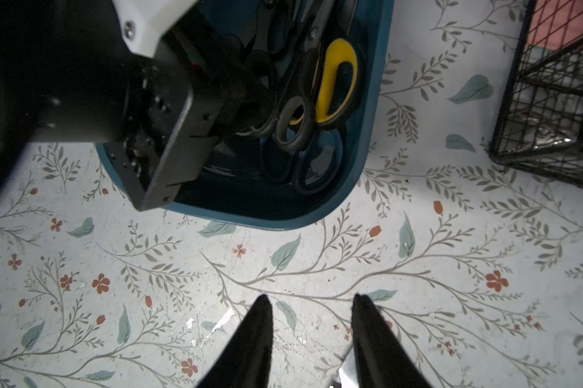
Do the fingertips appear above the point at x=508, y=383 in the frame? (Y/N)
Y
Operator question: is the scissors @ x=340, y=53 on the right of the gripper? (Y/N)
Y
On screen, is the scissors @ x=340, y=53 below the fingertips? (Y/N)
N
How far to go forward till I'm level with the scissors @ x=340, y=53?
4.2 inches
